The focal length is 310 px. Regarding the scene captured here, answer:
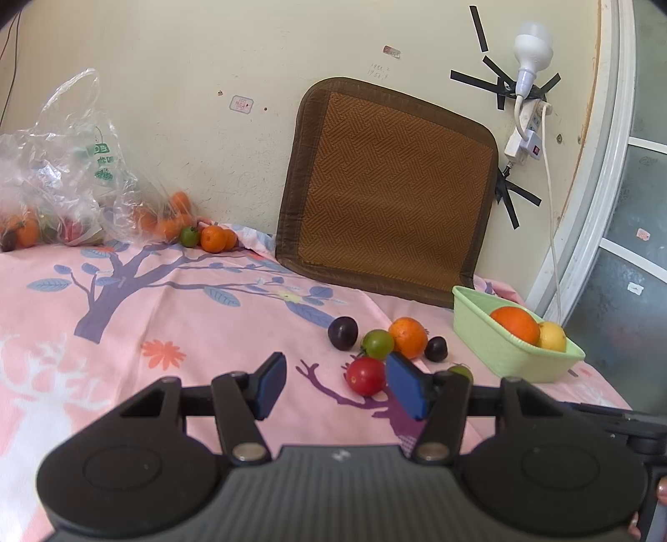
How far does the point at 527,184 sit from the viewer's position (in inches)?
22.64

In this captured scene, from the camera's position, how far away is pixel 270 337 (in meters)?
0.251

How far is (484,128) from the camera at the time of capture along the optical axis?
19.13 inches

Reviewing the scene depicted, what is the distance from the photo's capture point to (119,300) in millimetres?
212

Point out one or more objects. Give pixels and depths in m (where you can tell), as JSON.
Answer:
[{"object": "red tomato", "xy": [367, 376], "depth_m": 0.212}, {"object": "clear plastic bag", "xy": [63, 179]}, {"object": "brown woven cushion", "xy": [388, 196], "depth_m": 0.499}, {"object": "basket", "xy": [492, 346], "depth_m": 0.318}]

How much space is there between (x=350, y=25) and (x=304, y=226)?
35.8 centimetres

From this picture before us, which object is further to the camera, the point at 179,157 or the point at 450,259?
the point at 450,259

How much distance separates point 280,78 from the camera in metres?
0.393

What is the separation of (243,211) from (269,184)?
0.060m

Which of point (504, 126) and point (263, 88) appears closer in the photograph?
point (263, 88)

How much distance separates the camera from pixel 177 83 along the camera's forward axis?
35.4cm

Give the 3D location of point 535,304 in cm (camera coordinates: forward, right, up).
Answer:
(68.3, 49.8, -4.6)

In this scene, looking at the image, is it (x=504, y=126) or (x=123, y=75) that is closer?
(x=123, y=75)

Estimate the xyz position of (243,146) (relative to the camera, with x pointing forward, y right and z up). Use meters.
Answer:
(0.428, -0.150, 0.216)

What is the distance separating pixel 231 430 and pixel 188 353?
15.2 centimetres

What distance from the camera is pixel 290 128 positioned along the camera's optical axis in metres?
0.432

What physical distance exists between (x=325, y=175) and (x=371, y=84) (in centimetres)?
17.3

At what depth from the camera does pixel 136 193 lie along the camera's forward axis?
0.296m
